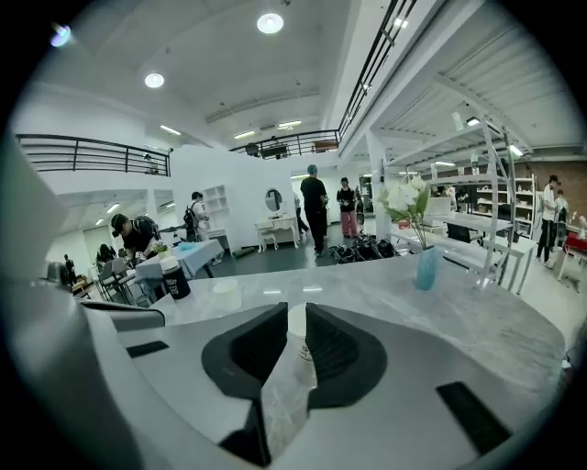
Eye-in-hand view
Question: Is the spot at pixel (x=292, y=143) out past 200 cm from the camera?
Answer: Yep

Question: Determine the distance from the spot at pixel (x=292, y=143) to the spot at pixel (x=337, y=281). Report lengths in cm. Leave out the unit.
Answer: 577.7

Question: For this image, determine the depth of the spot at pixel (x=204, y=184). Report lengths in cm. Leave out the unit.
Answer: 336.9

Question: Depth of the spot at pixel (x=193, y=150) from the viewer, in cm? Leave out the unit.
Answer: 319.9

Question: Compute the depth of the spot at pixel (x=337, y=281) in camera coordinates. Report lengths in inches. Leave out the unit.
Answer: 17.6

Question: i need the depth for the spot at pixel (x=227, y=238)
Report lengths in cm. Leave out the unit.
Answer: 334.1

